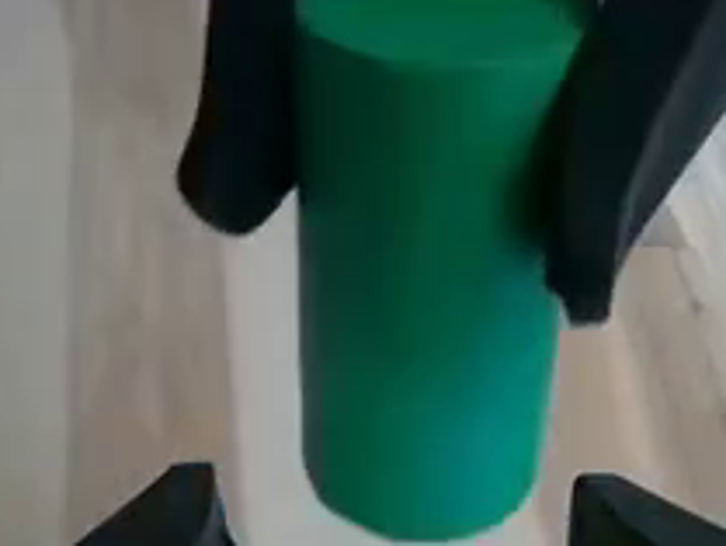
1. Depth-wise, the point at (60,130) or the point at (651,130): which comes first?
point at (651,130)
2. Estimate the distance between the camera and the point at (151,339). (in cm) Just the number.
31.3
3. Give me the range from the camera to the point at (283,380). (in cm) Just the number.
32.1
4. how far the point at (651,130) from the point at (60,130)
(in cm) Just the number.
27.0
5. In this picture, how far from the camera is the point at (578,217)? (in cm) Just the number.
10.4
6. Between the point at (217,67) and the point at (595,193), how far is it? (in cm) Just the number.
4.0
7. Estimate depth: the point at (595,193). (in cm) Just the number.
10.3
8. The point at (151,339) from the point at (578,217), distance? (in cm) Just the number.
22.5
